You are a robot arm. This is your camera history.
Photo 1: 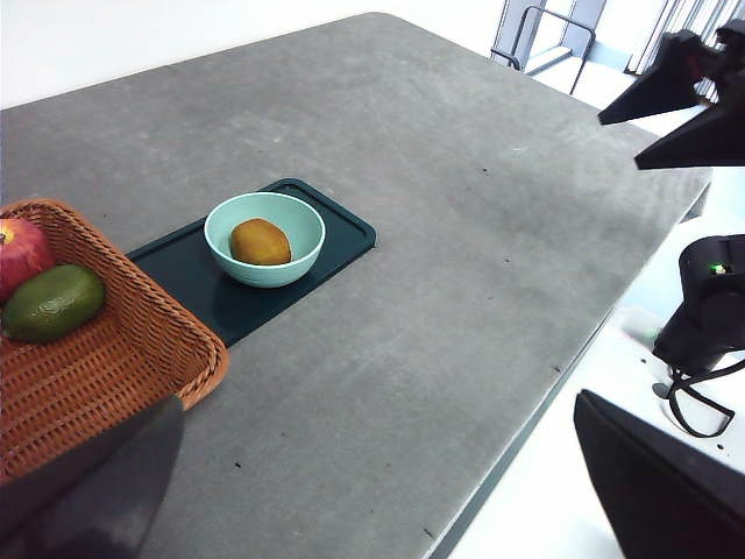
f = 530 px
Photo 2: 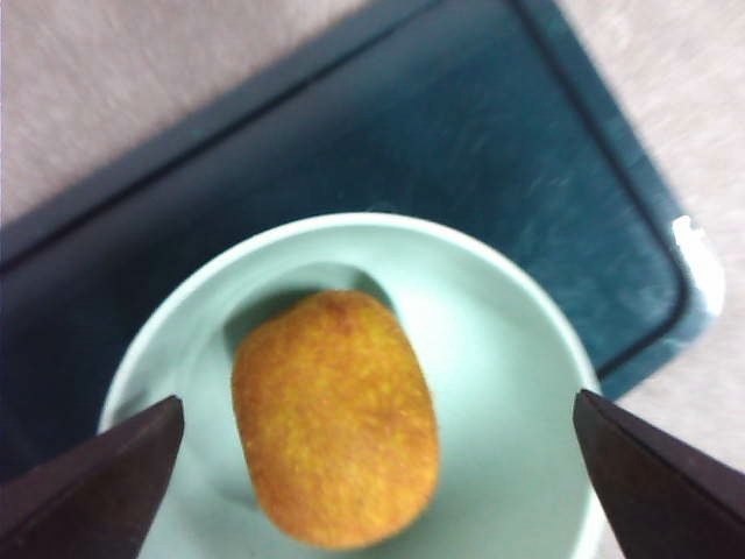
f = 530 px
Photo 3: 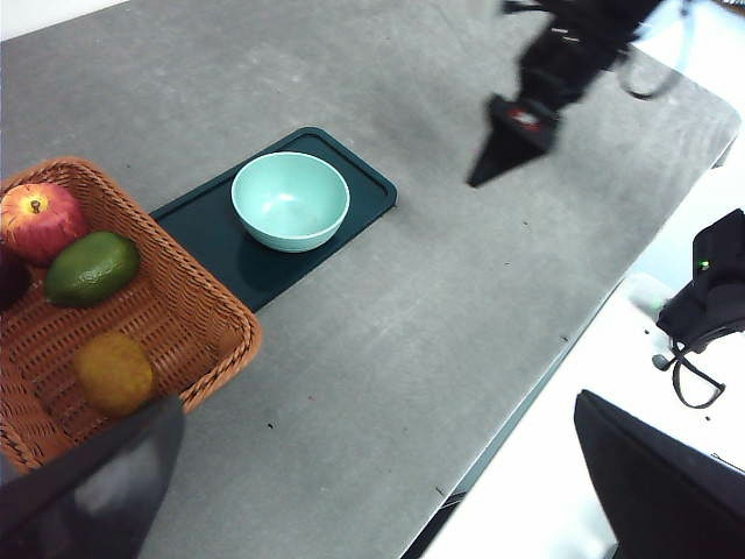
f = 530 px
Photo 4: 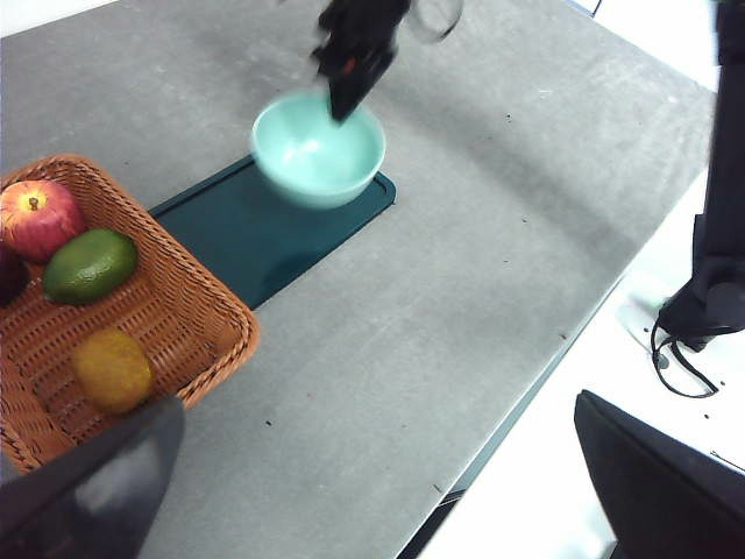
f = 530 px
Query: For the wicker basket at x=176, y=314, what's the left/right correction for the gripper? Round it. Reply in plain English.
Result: Estimate: 0.19 m to the left.
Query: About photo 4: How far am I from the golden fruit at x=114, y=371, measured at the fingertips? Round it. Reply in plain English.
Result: About 0.36 m.
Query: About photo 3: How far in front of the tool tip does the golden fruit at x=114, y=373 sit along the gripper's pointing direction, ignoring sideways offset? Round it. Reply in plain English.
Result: Estimated 0.26 m.
